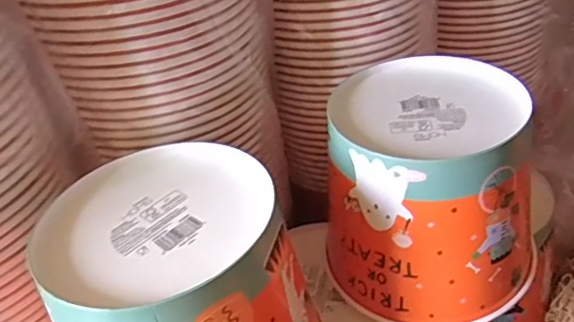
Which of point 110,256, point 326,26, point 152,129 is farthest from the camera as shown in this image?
point 326,26

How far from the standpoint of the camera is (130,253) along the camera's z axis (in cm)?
28.9

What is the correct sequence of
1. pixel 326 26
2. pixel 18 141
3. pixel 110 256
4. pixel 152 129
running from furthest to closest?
pixel 326 26, pixel 152 129, pixel 18 141, pixel 110 256

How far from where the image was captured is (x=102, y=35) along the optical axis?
12.50 inches

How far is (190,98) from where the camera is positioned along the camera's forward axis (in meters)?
0.35

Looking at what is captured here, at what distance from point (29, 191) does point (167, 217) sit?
0.298 ft

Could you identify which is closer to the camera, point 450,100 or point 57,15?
point 57,15

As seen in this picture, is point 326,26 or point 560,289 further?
point 560,289

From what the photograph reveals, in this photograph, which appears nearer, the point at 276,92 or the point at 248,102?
the point at 248,102

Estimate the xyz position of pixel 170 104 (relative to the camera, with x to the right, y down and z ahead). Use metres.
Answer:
(-0.074, -0.037, 0.349)

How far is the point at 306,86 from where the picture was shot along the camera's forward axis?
43.8 cm

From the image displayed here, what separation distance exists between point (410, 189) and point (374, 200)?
1.08 inches

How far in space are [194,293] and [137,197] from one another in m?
0.09

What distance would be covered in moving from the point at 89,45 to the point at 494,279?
0.29 metres

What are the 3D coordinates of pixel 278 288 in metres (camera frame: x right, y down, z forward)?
(-0.004, 0.069, 0.293)

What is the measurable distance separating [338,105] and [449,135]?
3.10 inches

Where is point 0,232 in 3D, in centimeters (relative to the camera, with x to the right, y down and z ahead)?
(-16.6, 4.1, 32.4)

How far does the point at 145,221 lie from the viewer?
30.9 centimetres

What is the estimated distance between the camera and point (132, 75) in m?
0.34

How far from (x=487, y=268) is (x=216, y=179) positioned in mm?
183

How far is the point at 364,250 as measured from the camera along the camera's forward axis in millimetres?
358

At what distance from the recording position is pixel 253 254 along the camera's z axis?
277 millimetres

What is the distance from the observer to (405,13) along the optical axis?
409 millimetres
